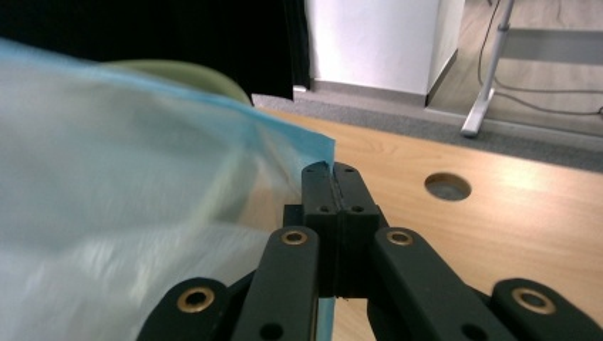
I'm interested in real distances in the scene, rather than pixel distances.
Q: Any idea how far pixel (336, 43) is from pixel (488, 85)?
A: 0.8 metres
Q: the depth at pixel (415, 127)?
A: 1.6 metres
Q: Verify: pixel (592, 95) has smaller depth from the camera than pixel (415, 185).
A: no
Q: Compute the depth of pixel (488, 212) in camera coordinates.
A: 0.3 metres
